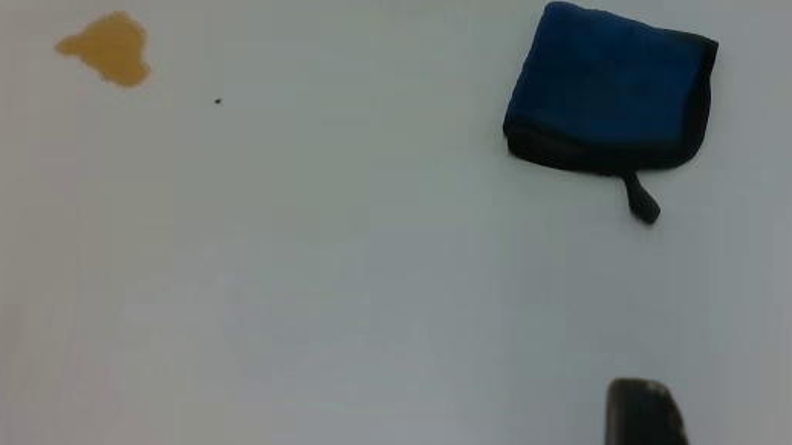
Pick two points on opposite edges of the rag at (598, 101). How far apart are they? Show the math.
Physical size ≈ 11.7 cm
Opposite edges: (521, 73), (703, 140)
Apparent size = sqrt((703 - 521)^2 + (140 - 73)^2) = 194 px
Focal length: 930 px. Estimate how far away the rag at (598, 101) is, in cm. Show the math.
Distance = focal length * physical size / apparent size = 930 * 11.7 / 194 = 56.1 cm
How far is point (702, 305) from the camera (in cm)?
51.3
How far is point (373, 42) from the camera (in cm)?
61.0
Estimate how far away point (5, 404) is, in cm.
48.4
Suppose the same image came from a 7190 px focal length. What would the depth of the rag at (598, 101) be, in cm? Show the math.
Distance = focal length * physical size / apparent size = 7190 * 11.7 / 194 = 433.6 cm
